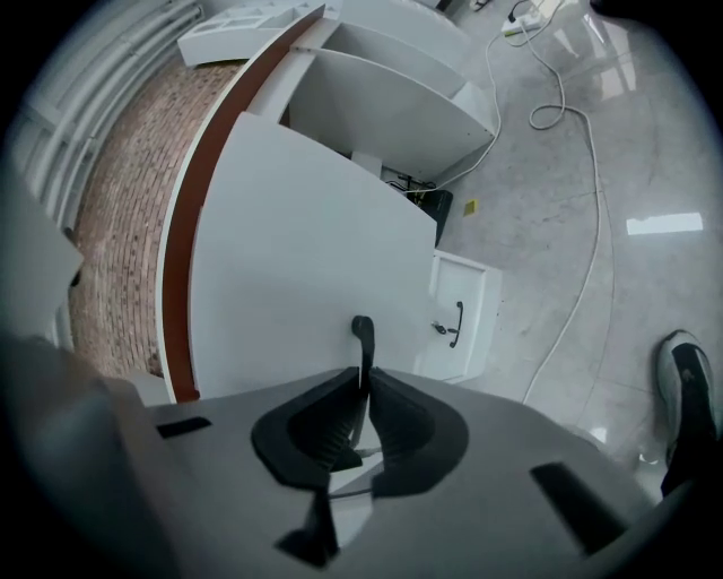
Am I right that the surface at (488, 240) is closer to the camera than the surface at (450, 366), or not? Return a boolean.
False

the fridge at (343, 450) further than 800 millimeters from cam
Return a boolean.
No fridge in view

